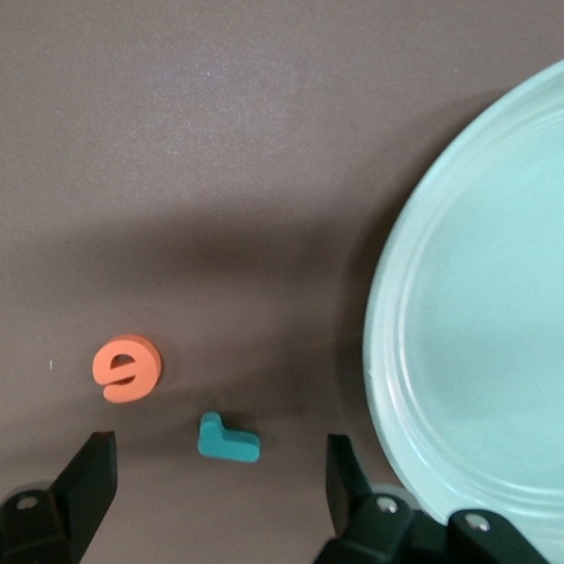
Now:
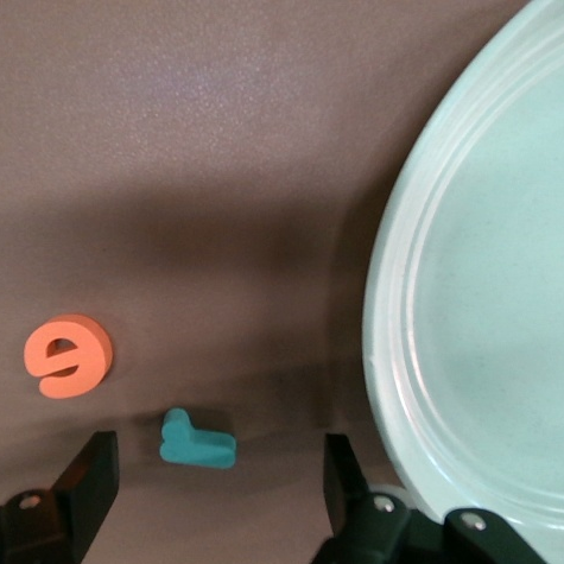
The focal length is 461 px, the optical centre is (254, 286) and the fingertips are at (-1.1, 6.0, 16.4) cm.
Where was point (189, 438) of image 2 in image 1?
[221, 436]
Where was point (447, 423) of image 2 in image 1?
[432, 426]
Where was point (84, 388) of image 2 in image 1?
[139, 395]
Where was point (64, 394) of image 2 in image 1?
[122, 400]
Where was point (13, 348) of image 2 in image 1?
[81, 361]
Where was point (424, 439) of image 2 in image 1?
[414, 440]
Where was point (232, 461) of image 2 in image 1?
[256, 456]
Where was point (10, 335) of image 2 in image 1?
[78, 350]
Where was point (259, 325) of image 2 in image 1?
[282, 340]
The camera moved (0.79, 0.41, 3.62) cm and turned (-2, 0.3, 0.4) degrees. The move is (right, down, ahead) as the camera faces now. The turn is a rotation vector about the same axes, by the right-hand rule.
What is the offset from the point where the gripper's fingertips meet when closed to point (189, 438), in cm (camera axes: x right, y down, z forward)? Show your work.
In image 1: (221, 436)
Lens distortion: small
Without the rotation = (221, 436) rotated by (2, -0.3, -0.4) degrees = (220, 419)
Shift in x = 220 - 189 = 31 px
Pixels from centre = 220 - 254 = -34 px
Depth = (focal length · move right - pixels from centre · move ahead) / shift = (461 · 0.79 - (-34) · 3.62) / 31 = (364.19 - (-123.08)) / 31 = 487.27 / 31 = 15.7 cm
Right of the camera = (x - centre x) · depth / focal length = (189 - 254) · 15.7 / 461 = -2.2 cm
Down from the camera = (y - centre y) · depth / focal length = (438 - 286) · 15.7 / 461 = 5.2 cm
From the fingertips = (right, down, depth) - fingertips = (-2.2, 5.2, 15.7) - (-1.1, 6.0, 16.4) = (-1.1, -0.8, -0.7) cm
Is that point where the fingertips would close? yes
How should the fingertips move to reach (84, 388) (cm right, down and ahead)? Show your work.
In image 1: (139, 395)
Lens distortion: small
Without the rotation = (139, 395) rotated by (2, -0.3, -0.4) degrees = (138, 379)
Shift in x = 138 - 84 = 54 px
Pixels from centre = 138 - 254 = -116 px
Depth = (focal length · move right - pixels from centre · move ahead) / shift = (461 · 0.79 - (-116) · 3.62) / 54 = (364.19 - (-419.92)) / 54 = 784.11 / 54 = 14.5 cm
Right of the camera = (x - centre x) · depth / focal length = (84 - 254) · 14.5 / 461 = -5.3 cm
Down from the camera = (y - centre y) · depth / focal length = (388 - 286) · 14.5 / 461 = 3.2 cm
From the fingertips = (right, down, depth) - fingertips = (-5.3, 3.2, 14.5) - (-1.1, 6.0, 16.4) = (-4.2, -2.8, -1.9) cm
Is that point where the fingertips would close? no
